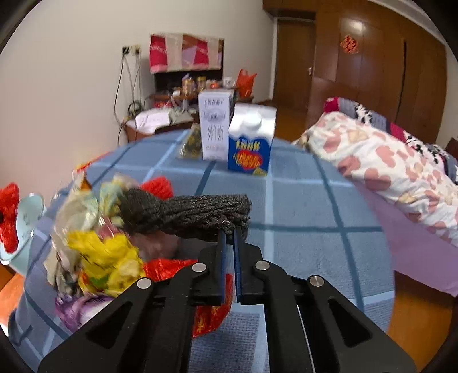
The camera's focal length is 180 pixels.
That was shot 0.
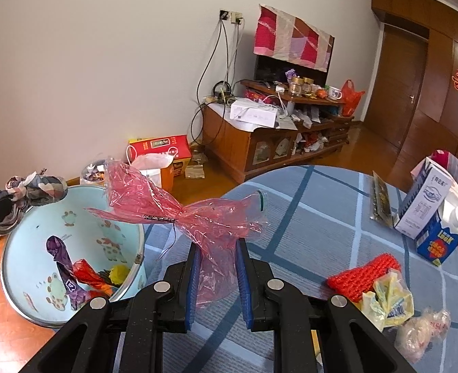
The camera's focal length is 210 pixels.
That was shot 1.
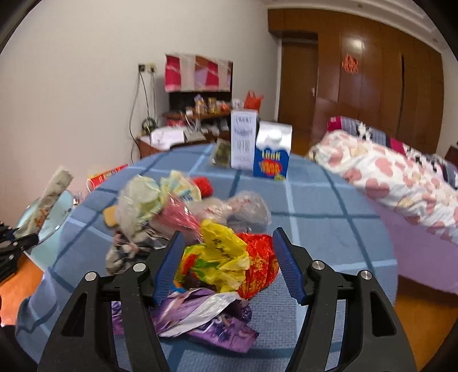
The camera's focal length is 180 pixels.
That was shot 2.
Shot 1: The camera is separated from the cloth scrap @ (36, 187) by 5.4 in.
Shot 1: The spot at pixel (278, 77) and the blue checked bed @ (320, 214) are 56.2 in apart.
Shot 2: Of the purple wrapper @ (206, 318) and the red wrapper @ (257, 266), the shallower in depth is the purple wrapper.
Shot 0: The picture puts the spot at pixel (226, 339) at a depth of 4.5 in.
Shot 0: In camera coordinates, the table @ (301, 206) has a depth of 9.5 in.
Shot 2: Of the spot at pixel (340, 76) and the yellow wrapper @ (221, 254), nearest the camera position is the yellow wrapper @ (221, 254).
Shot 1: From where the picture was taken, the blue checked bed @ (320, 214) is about 11.0 in away.
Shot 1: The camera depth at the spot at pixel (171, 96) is 47.8 in.
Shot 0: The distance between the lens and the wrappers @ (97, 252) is 3.1 in.
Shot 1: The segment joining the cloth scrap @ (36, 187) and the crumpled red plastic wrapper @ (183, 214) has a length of 6.0 in.
